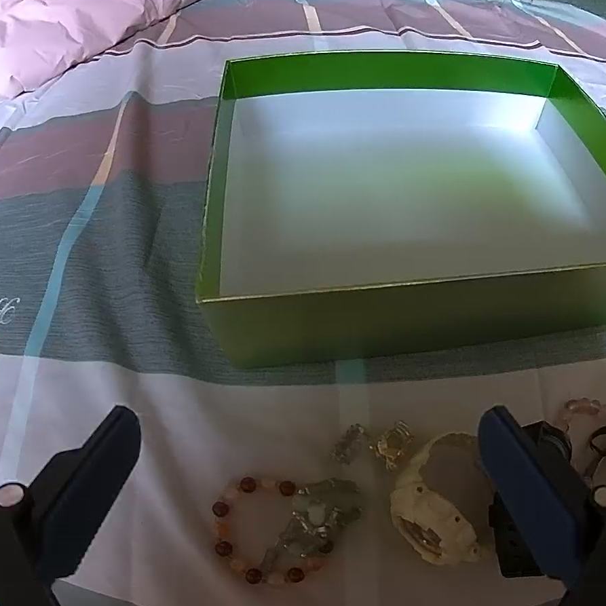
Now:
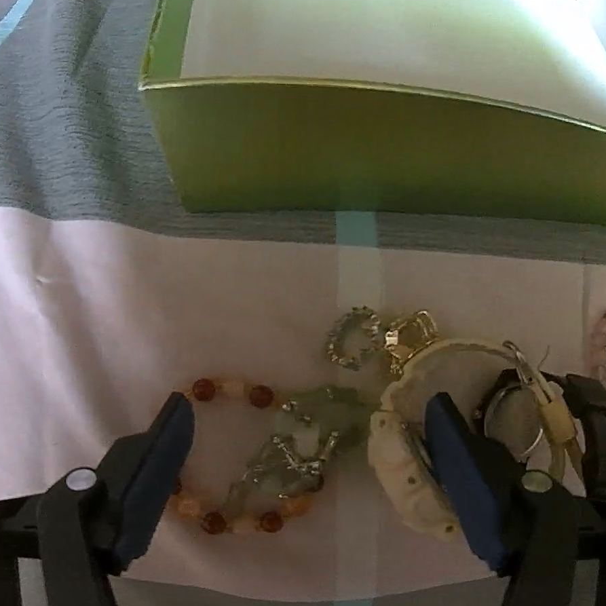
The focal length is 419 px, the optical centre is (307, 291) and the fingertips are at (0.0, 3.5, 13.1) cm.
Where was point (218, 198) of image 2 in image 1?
[255, 360]
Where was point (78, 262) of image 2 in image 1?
[160, 403]
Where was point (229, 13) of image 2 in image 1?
[252, 213]
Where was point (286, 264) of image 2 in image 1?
[303, 400]
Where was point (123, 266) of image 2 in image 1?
[192, 406]
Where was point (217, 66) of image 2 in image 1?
[246, 261]
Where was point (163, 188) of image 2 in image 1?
[216, 353]
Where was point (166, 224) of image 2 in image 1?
[220, 377]
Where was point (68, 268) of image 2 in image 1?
[153, 406]
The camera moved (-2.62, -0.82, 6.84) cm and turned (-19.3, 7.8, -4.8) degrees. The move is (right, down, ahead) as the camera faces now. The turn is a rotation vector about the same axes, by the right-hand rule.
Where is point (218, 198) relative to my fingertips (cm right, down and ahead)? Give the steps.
Same point in image 1: (255, 360)
Lens distortion: small
Without the rotation = (255, 360) rotated by (19.3, -7.8, 4.8) degrees = (195, 210)
Shift in x = 195 − 218 = -23 px
Pixels from centre = 195 − 307 = -112 px
Depth = (focal length × move right − pixels from centre × move ahead) ÷ shift = (419 × (-2.62) − (-112) × 6.84) ÷ (-23) = (-1097.78 − (-766.08)) ÷ (-23) = -331.7 ÷ (-23) = 14.4 cm
Right of the camera = (x − centre x) × depth ÷ focal length = (218 − 307) × 14.4 ÷ 419 = -3.1 cm
Down from the camera = (y − centre y) × depth ÷ focal length = (198 − 291) × 14.4 ÷ 419 = -3.2 cm
From the fingertips = (right, down, depth) − fingertips = (-3.1, -3.2, 14.4) − (0.0, 3.5, 13.1) = (-3.1, -6.7, 1.3) cm
Between the fingers? no
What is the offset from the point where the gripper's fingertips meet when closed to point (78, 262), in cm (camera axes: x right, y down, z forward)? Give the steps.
Same point in image 1: (160, 403)
Lens distortion: too large to triangulate
Depth ≈ 13.7 cm
Right of the camera ≈ -8.4 cm
Down from the camera ≈ -1.1 cm
From the fingertips = (right, down, depth) − fingertips = (-8.4, -1.1, 13.7) − (0.0, 3.5, 13.1) = (-8.4, -4.6, 0.6) cm
Between the fingers? no
